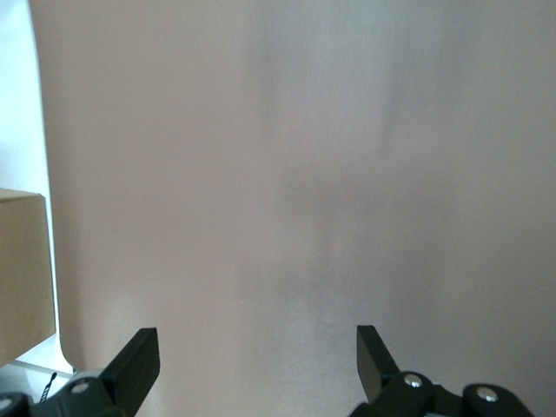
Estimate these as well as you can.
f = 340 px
- In the photo, does the tan box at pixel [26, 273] appear to the left of the hand? Return a boolean.
- true
- What's the forward offset of the tan box from the fingertips along the tool axis?
- roughly 0.163 m
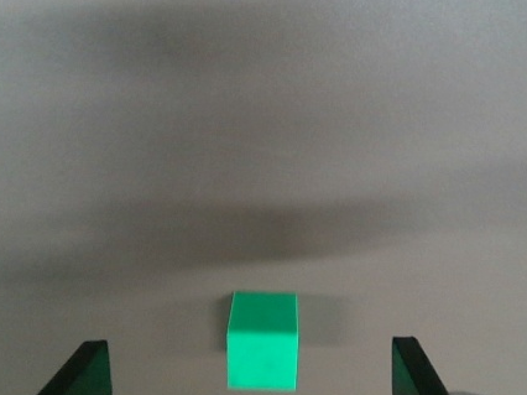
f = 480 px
- What's the forward offset of the green cube from the fingertips along the tool axis?
- roughly 0.064 m
